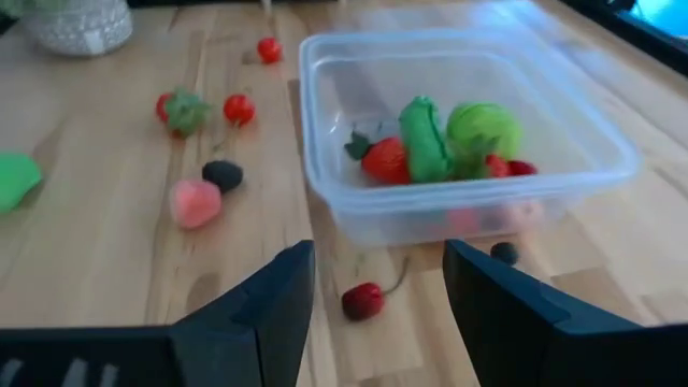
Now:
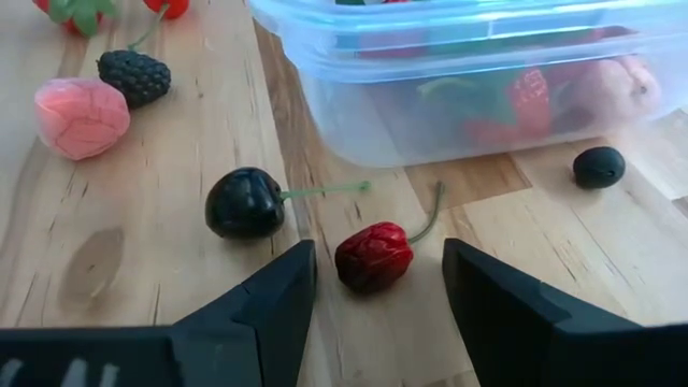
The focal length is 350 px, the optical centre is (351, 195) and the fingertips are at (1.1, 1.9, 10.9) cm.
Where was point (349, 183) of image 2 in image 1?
[353, 254]
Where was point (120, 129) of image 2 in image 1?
[216, 211]
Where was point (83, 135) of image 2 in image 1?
[197, 216]
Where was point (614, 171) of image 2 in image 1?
[511, 258]
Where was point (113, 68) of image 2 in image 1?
[213, 172]
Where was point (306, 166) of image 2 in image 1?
[327, 241]
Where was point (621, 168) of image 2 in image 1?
[516, 256]
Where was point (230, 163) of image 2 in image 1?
[280, 236]
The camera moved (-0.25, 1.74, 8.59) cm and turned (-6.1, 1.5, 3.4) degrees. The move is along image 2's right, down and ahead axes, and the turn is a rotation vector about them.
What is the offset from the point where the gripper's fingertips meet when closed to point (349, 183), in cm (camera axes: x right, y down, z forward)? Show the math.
In image 1: (353, 254)
Lens distortion: small
With the camera's turn undone = (353, 254) rotated by (6.1, -1.5, -3.4) degrees = (346, 216)
Parallax in y = 216 - 183 = 33 px
Pixels from centre = 216 - 195 = 21 px
Depth = (focal length * move down - pixels from centre * move ahead) / parallax = (350 * 1.74 - 21 * 8.59) / 33 = (609 - 180.39) / 33 = 428.61 / 33 = 13.0 cm
Right of the camera = (x - centre x) * depth / focal length = (349 - 351) * 13.0 / 350 = -0.1 cm
Down from the camera = (y - centre y) * depth / focal length = (183 - 195) * 13.0 / 350 = -0.4 cm
From the fingertips = (right, down, depth) - fingertips = (-0.1, -0.4, 13.0) - (1.1, 1.9, 10.9) = (-1.2, -2.3, 2.1) cm
Between the fingers? no
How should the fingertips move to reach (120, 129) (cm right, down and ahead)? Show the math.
In image 1: (216, 211)
Lens distortion: small
With the camera's turn undone = (216, 211) rotated by (6.1, -1.5, -3.4) degrees = (206, 182)
Parallax in x = 206 - 120 = 86 px
Pixels from centre = 206 - 351 = -145 px
Depth = (focal length * move right - pixels from centre * move ahead) / parallax = (350 * (-0.25) - (-145) * 8.59) / 86 = (-87.5 - (-1245.55)) / 86 = 1158.05 / 86 = 13.5 cm
Right of the camera = (x - centre x) * depth / focal length = (120 - 351) * 13.5 / 350 = -8.9 cm
Down from the camera = (y - centre y) * depth / focal length = (129 - 195) * 13.5 / 350 = -2.5 cm
From the fingertips = (right, down, depth) - fingertips = (-8.9, -2.5, 13.5) - (1.1, 1.9, 10.9) = (-10.0, -4.4, 2.6) cm
Between the fingers? no
